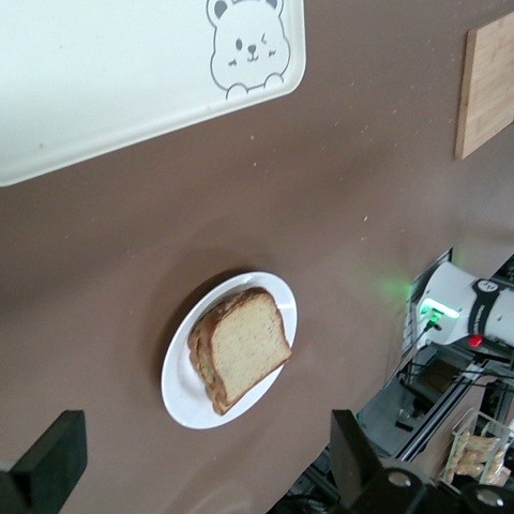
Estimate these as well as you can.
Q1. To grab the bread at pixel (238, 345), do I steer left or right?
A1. right

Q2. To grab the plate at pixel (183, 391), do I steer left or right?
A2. left

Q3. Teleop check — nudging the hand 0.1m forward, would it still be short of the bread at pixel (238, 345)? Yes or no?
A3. yes

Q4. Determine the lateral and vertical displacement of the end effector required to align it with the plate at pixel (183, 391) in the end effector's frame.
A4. left 5.7cm and down 13.4cm

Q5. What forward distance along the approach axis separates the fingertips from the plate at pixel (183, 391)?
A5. 35.3cm

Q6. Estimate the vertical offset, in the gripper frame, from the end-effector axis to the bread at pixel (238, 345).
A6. down 6.7cm

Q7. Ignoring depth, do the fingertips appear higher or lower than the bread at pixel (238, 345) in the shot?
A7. lower

